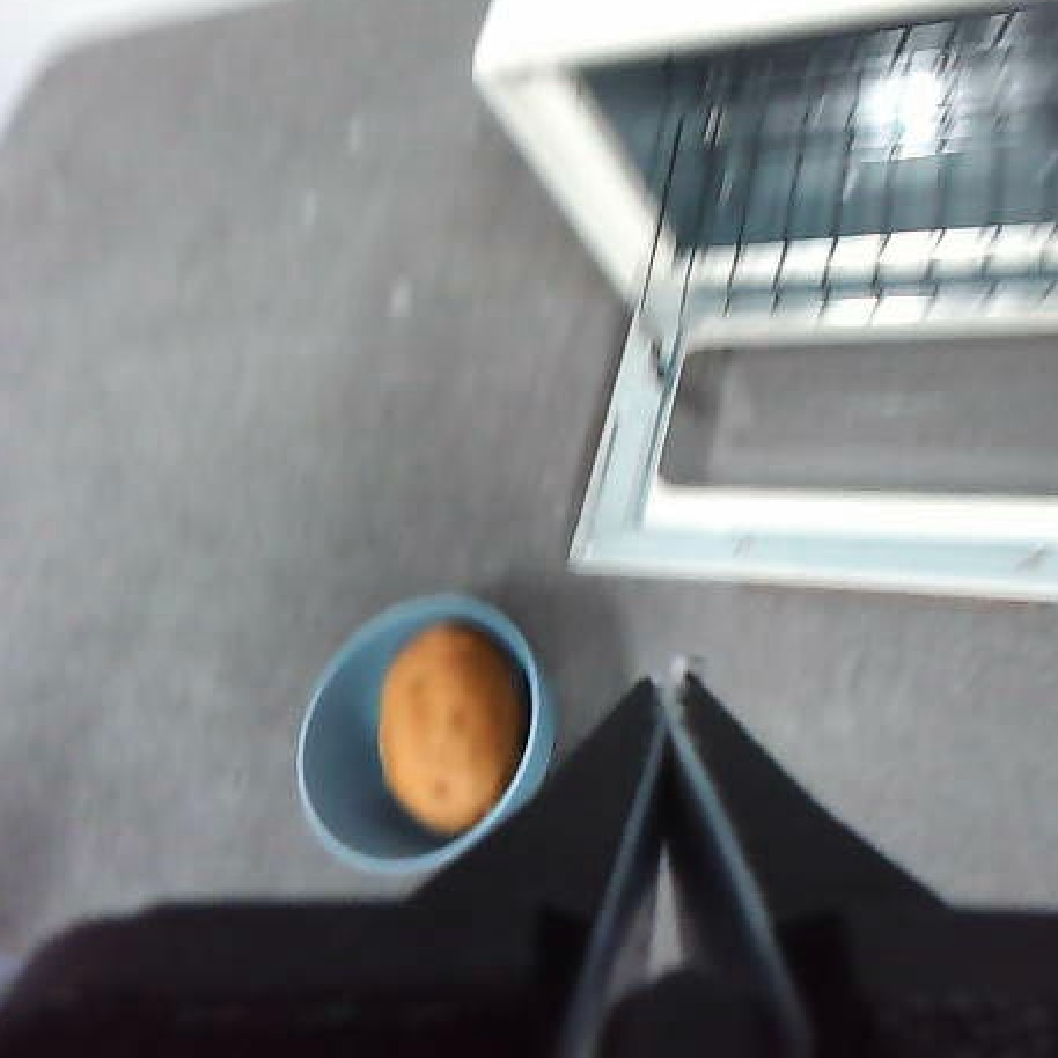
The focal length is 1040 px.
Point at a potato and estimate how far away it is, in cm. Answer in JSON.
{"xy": [450, 698], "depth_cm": 45.6}
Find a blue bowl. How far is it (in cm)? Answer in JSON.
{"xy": [350, 809], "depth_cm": 47.0}
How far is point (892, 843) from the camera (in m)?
0.423
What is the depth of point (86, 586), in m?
0.637
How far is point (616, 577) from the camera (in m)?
0.517
